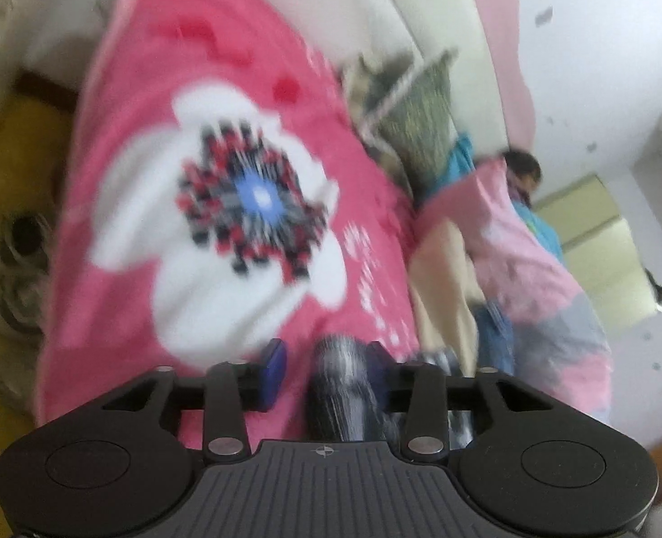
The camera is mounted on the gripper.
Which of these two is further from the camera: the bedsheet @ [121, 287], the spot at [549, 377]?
The spot at [549, 377]
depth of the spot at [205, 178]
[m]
0.181 meters
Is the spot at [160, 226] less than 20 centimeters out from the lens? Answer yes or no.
Yes
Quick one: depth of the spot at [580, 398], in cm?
52.9 centimeters
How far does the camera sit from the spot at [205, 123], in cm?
19.2 centimeters
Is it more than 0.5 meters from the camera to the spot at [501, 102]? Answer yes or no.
Yes
